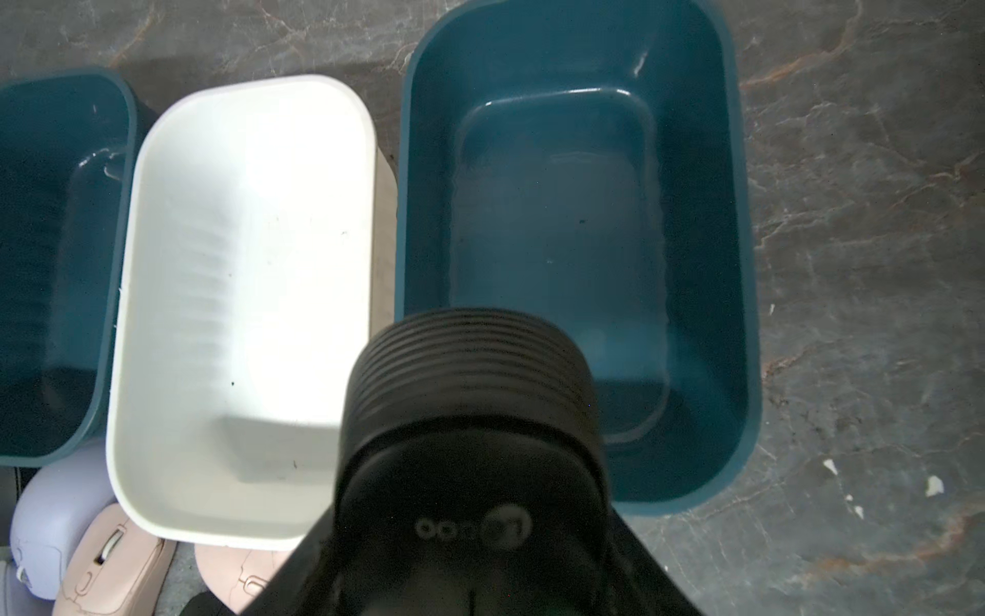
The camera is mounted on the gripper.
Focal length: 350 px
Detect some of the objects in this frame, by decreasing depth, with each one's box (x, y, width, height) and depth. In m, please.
- white plastic bin: [107, 75, 290, 475]; 0.259 m
- pink computer mouse: [53, 504, 123, 112]; 0.230 m
- teal plastic bin: [396, 0, 365, 514]; 0.229 m
- pink computer mouse: [195, 544, 96, 70]; 0.207 m

